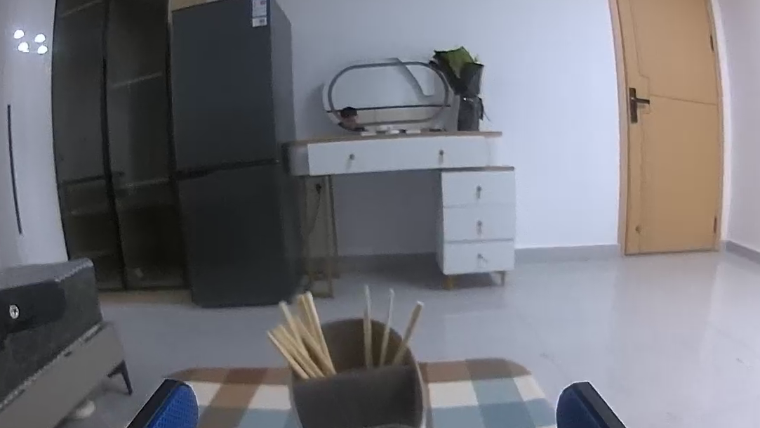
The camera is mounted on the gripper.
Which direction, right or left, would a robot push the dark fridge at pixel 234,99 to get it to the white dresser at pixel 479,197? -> right
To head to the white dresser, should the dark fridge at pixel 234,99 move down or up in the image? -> down
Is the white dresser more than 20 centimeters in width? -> yep
